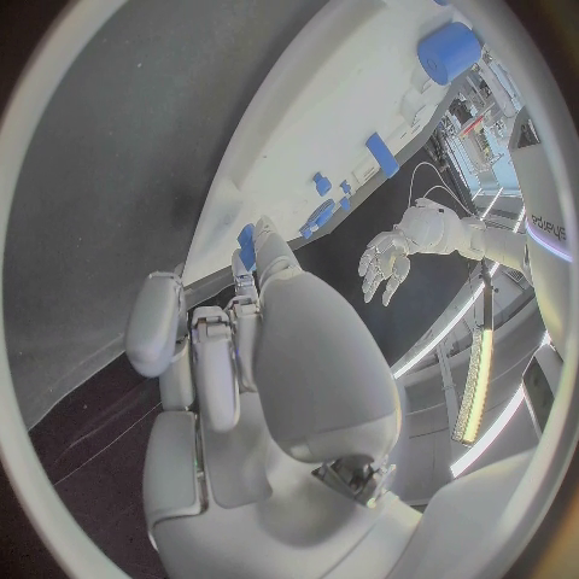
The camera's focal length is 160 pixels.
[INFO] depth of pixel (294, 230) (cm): 30
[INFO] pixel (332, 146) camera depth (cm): 10
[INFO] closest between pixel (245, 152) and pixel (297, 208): pixel (245, 152)
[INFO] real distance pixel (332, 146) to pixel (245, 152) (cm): 7
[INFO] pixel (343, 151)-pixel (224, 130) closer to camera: pixel (224, 130)
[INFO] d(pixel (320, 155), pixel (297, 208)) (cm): 10
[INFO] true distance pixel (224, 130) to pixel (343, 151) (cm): 10
